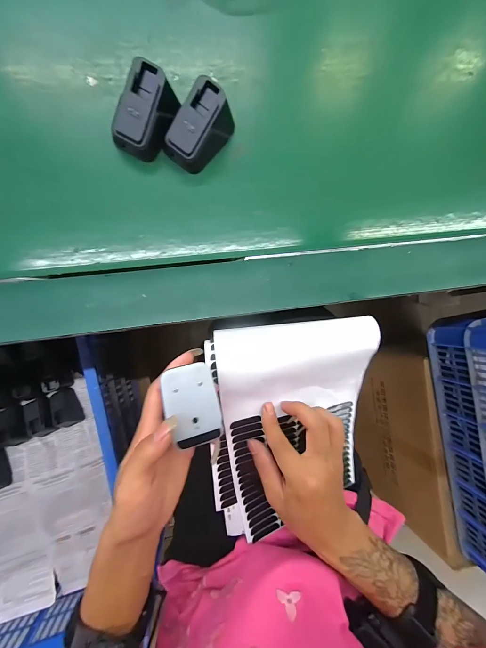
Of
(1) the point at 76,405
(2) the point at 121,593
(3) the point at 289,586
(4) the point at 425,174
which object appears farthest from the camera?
(4) the point at 425,174

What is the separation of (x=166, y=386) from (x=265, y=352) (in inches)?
4.59

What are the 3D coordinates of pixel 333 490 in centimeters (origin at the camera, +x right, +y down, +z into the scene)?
(9.1, 16.8, 28.0)

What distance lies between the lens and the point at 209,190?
1260mm

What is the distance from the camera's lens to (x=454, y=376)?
23.73 inches

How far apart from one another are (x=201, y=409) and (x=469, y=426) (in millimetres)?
641

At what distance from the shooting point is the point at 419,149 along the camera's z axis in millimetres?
1045

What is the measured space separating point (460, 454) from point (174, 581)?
645mm

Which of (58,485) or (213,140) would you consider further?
(58,485)

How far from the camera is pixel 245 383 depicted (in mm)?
301

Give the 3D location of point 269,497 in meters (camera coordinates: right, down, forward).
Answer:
(0.028, 0.181, 0.291)

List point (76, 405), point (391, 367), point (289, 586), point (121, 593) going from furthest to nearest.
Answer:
1. point (391, 367)
2. point (76, 405)
3. point (289, 586)
4. point (121, 593)

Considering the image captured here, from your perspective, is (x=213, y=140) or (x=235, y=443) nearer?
(x=213, y=140)

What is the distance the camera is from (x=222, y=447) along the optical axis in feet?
1.008

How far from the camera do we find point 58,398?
519 mm

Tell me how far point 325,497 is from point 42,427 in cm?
49.0

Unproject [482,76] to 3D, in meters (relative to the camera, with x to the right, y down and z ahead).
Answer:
(0.695, -0.716, 0.807)

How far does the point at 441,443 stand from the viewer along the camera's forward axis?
0.652 metres

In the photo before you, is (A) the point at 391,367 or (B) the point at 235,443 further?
(A) the point at 391,367

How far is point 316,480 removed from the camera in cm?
26.0

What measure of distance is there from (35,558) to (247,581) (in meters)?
0.497

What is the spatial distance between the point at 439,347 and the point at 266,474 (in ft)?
1.797

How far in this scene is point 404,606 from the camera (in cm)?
26.5
